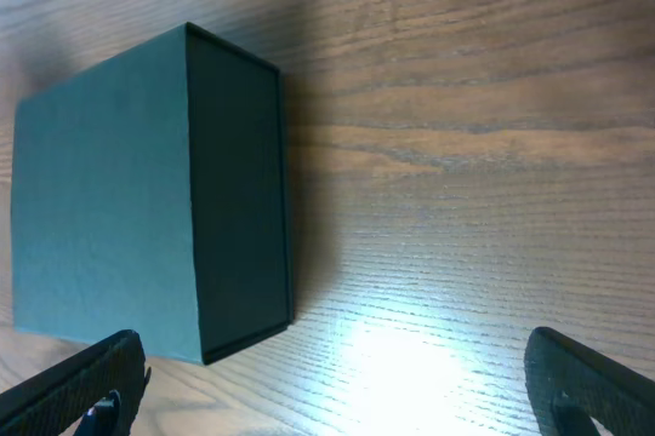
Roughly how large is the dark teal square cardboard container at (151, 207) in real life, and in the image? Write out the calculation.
Actual span ≈ 17.6 cm
Edges: (145, 42), (154, 354)
Apparent span = √((154 - 145)² + (354 - 42)²) = 312 px
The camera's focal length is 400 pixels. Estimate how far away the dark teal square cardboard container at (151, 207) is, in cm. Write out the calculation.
Distance = focal length × actual span / apparent span = 400 × 17.6 / 312 = 22.6 cm
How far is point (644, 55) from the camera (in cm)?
17.3
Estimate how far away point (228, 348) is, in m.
0.219
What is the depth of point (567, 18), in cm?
18.8
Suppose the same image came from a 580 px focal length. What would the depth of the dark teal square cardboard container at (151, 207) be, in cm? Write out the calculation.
Distance = focal length × actual span / apparent span = 580 × 17.6 / 312 = 32.7 cm
